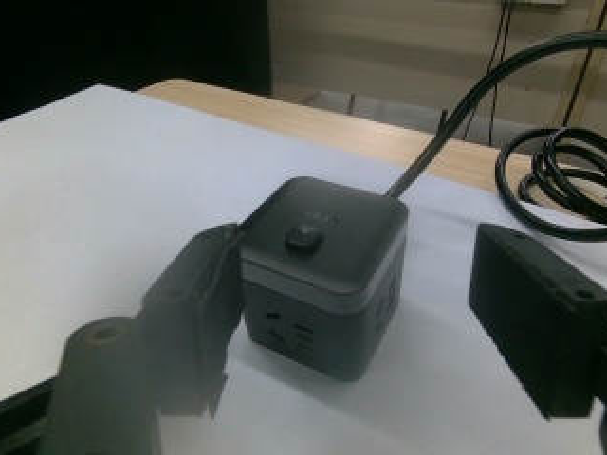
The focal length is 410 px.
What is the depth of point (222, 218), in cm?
26.4
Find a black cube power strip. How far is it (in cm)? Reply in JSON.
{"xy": [325, 232], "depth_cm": 16.0}
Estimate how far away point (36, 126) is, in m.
0.391
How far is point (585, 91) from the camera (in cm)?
115.0
